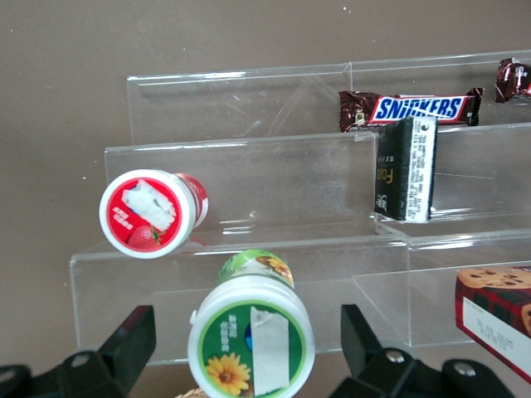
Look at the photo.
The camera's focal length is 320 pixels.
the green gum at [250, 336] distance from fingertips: 2.4 centimetres
